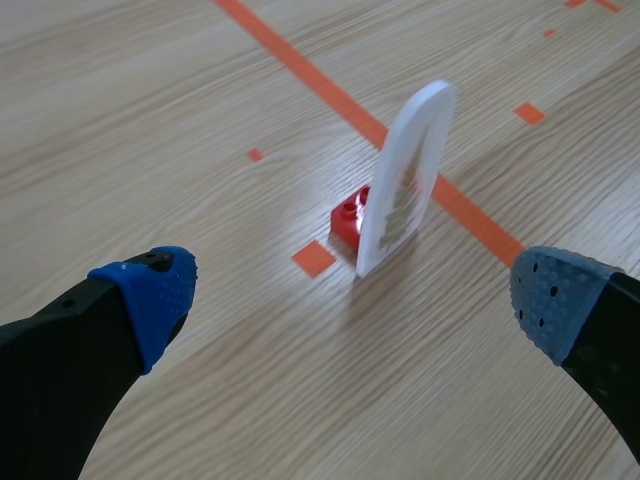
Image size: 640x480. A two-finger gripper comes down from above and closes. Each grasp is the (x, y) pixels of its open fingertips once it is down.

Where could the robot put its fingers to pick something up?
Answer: [[339, 204], [476, 112]]

